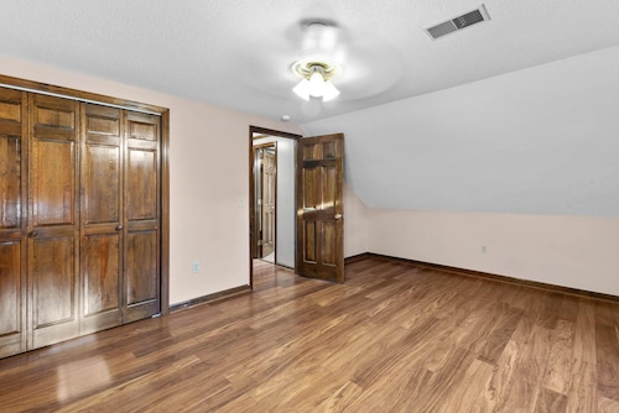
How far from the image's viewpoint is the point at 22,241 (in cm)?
264

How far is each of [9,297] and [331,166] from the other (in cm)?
335

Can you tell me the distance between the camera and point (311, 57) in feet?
6.99

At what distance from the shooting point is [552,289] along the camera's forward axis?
12.1 ft

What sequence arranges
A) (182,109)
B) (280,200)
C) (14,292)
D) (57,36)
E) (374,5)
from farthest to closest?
(280,200) → (182,109) → (14,292) → (57,36) → (374,5)

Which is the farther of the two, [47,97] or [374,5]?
[47,97]

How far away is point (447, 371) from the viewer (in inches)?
83.6

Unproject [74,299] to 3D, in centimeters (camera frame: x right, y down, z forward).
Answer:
(-203, 82, 288)

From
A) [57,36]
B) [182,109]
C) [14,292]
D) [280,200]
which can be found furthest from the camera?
[280,200]

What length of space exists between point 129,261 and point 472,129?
3.70 m

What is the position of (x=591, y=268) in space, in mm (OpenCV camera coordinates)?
(3418, 757, 3414)

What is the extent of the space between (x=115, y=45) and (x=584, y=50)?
10.7 feet

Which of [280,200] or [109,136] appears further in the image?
[280,200]

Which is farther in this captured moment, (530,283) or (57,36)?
(530,283)

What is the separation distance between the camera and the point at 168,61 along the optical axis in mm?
2475

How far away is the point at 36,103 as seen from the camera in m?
2.66

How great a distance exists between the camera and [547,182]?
322cm

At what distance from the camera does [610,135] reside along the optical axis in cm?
246

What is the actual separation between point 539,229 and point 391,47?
11.0 ft

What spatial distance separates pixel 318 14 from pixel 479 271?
4.18m

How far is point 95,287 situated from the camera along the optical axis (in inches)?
118

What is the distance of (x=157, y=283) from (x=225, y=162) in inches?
59.5

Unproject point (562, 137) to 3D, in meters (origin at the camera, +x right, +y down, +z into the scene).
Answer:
(2.39, -0.65, 2.67)
